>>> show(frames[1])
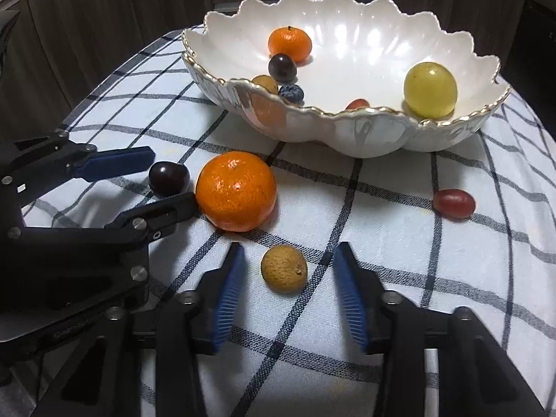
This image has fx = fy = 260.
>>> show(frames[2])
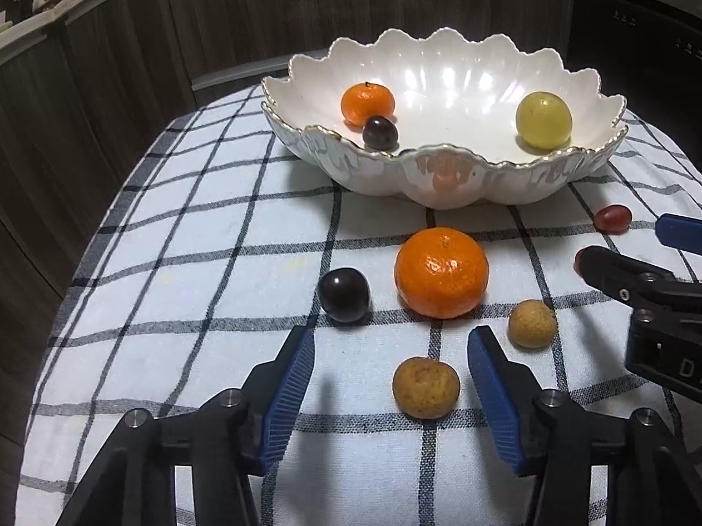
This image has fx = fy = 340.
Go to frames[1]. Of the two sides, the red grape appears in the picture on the right.
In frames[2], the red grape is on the right.
